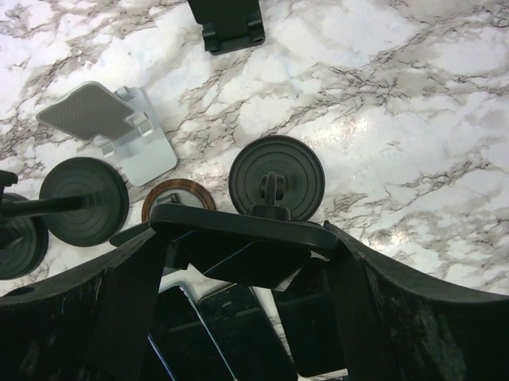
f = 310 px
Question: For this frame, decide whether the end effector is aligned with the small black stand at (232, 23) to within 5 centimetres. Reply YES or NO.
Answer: YES

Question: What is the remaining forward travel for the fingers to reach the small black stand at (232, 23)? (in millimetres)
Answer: about 280 millimetres

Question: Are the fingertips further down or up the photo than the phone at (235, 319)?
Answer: up

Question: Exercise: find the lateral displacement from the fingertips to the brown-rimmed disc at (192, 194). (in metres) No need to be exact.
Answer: left: 0.07 metres

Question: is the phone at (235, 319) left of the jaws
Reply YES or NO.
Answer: YES

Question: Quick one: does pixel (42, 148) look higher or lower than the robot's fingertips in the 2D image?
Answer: higher

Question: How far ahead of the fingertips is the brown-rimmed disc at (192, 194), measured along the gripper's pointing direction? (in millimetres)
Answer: about 159 millimetres

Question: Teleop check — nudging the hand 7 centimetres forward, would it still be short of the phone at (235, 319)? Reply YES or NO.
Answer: NO

